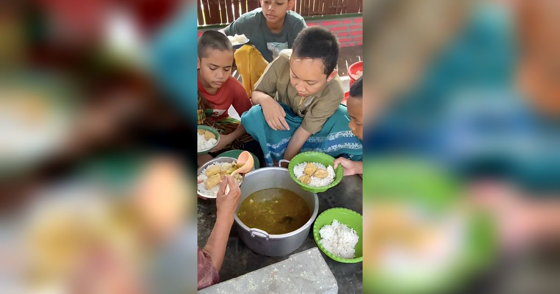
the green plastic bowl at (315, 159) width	0.21 meters
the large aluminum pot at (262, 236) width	0.29 meters
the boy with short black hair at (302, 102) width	0.36 meters
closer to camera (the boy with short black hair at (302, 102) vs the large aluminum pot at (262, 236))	The large aluminum pot
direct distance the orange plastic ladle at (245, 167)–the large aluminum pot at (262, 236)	0.33 meters
